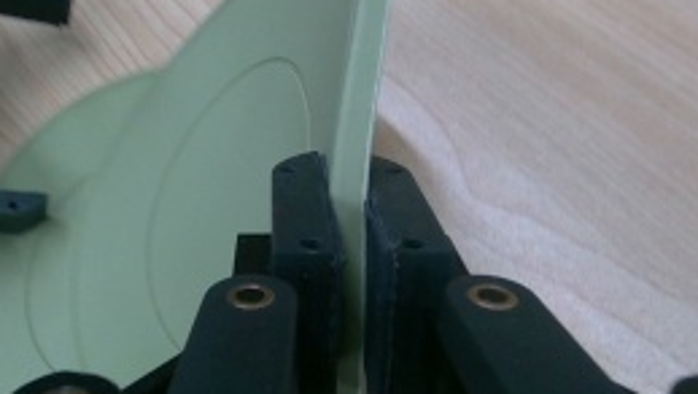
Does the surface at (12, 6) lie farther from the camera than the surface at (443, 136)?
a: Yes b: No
a

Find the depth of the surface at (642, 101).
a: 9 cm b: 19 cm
b

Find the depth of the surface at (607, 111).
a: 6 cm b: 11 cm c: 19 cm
c

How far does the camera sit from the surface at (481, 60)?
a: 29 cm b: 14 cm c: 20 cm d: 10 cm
c

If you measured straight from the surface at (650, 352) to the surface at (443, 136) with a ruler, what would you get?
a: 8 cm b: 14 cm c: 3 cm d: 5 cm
a

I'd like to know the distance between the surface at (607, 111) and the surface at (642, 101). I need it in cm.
1 cm

